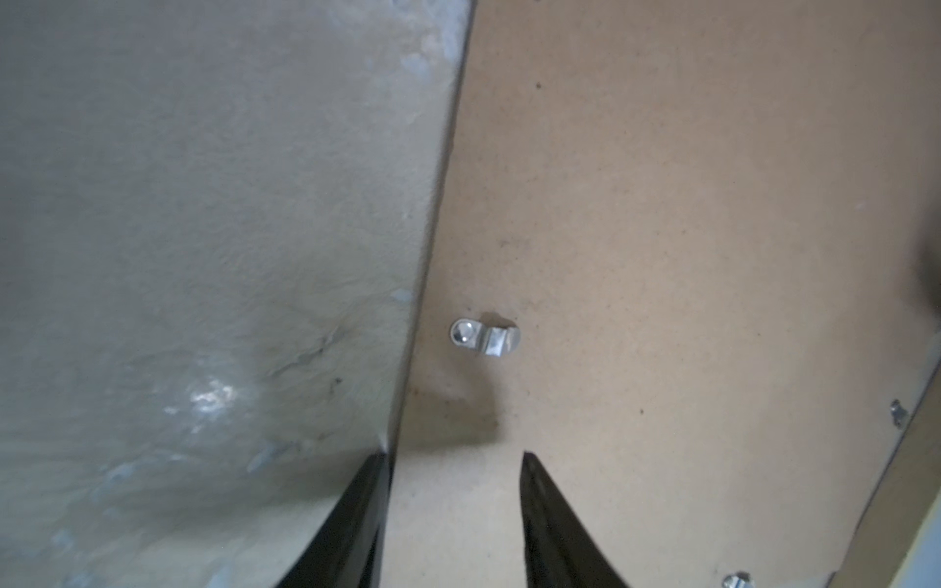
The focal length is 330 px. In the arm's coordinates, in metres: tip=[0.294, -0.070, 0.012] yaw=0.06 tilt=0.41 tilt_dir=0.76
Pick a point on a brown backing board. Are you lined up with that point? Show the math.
Brown backing board: at (662, 204)
Where the gripper would land: (447, 465)
Gap right in the picture: about 0.068 m
Gap up in the picture: about 0.071 m
Picture right, in the arm's axes = (cos(yaw), sin(yaw)) = (cos(0.06), sin(0.06)) = (0.998, 0.060)
Picture up, in the arm's axes = (-sin(yaw), cos(yaw)) = (-0.060, 0.998)
Move = gap right * picture right + gap up * picture up = 0.068 * (0.998, 0.060) + 0.071 * (-0.060, 0.998) = (0.064, 0.075) m
New position = tip + move = (0.294, -0.070) + (0.064, 0.075) = (0.358, 0.005) m
Distance to move = sqrt(0.064^2 + 0.075^2) = 0.099 m
Lined up (within 0.02 m)? 0.099 >= 0.02, so no
